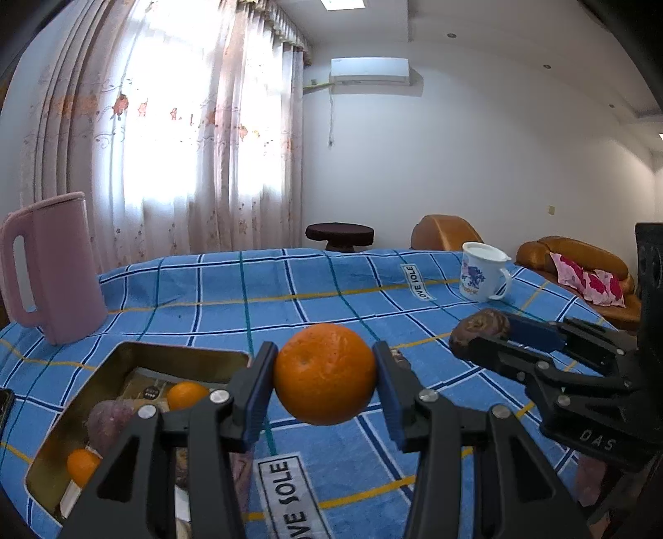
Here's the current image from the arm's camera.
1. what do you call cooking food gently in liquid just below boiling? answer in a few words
simmering
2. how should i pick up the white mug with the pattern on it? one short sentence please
grip it gently by the handle or around the body and keep it upright in case there's something in it.
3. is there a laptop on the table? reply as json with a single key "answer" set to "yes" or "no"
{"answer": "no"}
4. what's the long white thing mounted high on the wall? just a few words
an air conditioner
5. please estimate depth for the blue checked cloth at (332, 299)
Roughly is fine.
41 cm
